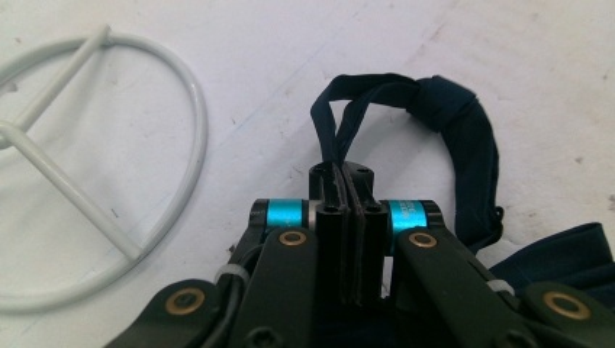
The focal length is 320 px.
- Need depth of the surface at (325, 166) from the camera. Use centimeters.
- 10.3 centimeters.
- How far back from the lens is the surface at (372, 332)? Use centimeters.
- 8.9 centimeters.
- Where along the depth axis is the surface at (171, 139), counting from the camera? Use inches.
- 5.8 inches.
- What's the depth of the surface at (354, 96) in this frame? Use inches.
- 4.5 inches.
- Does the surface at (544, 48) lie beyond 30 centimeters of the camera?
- Nope.
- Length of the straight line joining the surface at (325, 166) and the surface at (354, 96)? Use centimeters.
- 3.0 centimeters.
